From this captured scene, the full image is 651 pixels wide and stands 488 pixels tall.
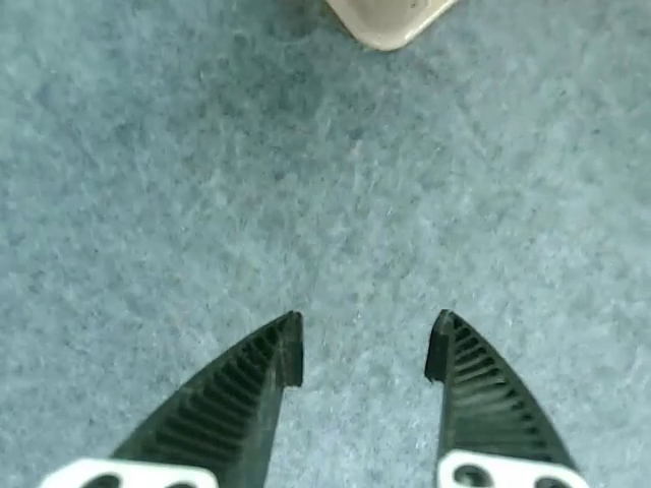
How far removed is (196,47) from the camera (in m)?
0.193

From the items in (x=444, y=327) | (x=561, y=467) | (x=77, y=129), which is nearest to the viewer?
(x=561, y=467)

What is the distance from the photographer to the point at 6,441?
0.182 metres

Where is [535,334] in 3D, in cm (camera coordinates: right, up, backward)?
(9.5, -4.3, -22.0)

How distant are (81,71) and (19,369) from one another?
0.122m

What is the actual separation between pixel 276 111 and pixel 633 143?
0.578 ft

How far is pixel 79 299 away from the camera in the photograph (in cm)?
18.6

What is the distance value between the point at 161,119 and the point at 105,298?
7.7 cm

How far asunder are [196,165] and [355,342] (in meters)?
0.103

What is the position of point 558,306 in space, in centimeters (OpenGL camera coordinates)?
(10.7, -3.0, -22.2)

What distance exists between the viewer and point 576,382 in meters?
0.224

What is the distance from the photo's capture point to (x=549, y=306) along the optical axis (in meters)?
0.221

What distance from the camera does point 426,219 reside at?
210 mm

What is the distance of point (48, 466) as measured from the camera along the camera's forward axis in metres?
0.184

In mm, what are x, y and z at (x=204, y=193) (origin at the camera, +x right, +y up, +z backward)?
(-56, 22, -194)

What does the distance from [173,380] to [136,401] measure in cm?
1.6

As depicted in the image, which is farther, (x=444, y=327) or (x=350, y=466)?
(x=350, y=466)

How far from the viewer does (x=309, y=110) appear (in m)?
0.201

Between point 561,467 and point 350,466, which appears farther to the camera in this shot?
point 350,466

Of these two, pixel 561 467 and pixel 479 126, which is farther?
pixel 479 126

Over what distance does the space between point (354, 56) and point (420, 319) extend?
0.122m

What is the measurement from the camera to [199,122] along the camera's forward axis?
0.194m

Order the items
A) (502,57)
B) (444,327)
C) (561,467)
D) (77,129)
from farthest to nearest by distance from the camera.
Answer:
(502,57), (77,129), (444,327), (561,467)
